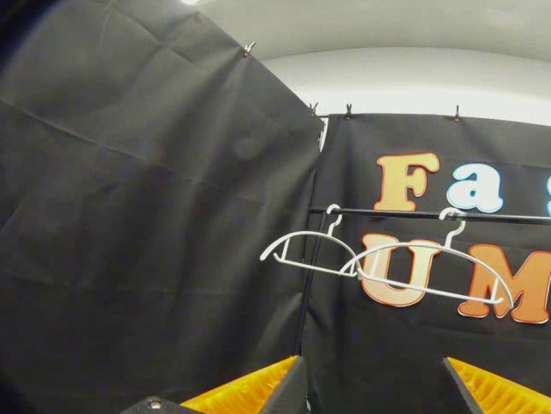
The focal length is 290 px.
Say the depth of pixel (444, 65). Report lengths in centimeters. 180.6 cm.
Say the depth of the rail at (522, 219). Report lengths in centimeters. 36.5 cm.
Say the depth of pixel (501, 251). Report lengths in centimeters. 74.5 cm.
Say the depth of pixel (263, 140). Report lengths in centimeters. 113.3 cm.
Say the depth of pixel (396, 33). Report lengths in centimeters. 193.8 cm.
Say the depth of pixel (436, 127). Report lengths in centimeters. 108.0 cm.
